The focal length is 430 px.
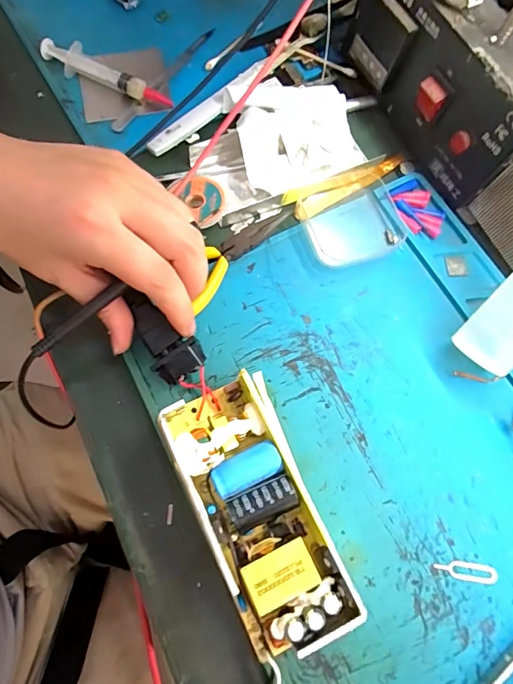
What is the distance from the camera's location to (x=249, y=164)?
30.6 centimetres

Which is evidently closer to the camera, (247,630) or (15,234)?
(15,234)

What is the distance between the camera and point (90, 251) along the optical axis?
0.644ft

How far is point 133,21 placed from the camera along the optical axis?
342mm

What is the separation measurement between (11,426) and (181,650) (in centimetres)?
28.9

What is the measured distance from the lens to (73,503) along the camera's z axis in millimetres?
427

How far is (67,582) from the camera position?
17.16 inches

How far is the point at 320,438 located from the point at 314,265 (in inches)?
4.48

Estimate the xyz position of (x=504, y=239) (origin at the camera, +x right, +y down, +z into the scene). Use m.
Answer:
(0.163, -0.069, 0.300)

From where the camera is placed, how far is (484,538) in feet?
0.825

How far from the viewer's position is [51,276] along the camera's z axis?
0.721 ft

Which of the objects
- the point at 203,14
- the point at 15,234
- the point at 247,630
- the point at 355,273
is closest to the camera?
the point at 15,234

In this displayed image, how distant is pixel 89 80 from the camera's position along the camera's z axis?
1.033 ft

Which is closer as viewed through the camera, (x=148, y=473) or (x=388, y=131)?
(x=148, y=473)

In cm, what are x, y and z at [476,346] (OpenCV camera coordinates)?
(13.0, 0.2, 26.9)

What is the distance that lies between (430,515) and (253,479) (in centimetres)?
10.5

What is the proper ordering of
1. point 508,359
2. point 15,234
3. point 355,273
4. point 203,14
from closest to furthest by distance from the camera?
point 15,234 < point 508,359 < point 355,273 < point 203,14

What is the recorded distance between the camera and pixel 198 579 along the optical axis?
22.9cm

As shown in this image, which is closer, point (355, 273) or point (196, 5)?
point (355, 273)

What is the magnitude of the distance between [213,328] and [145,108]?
0.186m

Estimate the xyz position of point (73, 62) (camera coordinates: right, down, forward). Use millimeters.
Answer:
(-141, -214, 308)

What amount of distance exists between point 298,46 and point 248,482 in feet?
1.078

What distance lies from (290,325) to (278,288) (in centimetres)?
2.7
